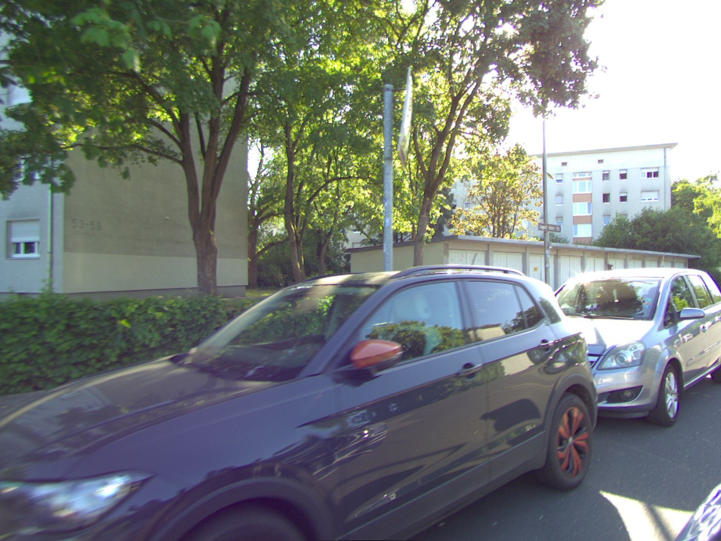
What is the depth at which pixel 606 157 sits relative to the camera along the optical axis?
53963 millimetres

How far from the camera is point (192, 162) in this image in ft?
43.5

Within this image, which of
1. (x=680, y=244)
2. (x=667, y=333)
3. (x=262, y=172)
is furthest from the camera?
(x=680, y=244)

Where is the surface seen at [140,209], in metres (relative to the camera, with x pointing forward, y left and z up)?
(18.36, 8.95, 2.38)

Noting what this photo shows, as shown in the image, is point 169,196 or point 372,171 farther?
point 169,196

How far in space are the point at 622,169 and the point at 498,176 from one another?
4940 centimetres

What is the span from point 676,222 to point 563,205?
781 inches

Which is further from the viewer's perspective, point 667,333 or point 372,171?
point 372,171

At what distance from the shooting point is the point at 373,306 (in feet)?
10.8

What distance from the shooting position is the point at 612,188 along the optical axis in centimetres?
5379

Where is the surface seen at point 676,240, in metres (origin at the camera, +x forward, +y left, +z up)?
(36.09, -25.87, 2.33)

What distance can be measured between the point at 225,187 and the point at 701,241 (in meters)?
35.1

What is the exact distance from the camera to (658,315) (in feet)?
15.6

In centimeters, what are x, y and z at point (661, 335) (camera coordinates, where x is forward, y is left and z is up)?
(451, -308, -64)

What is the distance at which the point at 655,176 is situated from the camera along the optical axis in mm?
52146

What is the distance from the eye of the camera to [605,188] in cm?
5407

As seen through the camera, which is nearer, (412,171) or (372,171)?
(412,171)

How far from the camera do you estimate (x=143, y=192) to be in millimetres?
18500

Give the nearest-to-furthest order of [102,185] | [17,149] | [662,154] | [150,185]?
[17,149] → [102,185] → [150,185] → [662,154]

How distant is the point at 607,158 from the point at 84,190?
184 ft

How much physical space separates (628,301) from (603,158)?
183 feet

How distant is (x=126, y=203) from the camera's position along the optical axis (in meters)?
17.7

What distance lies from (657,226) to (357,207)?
25.7 m
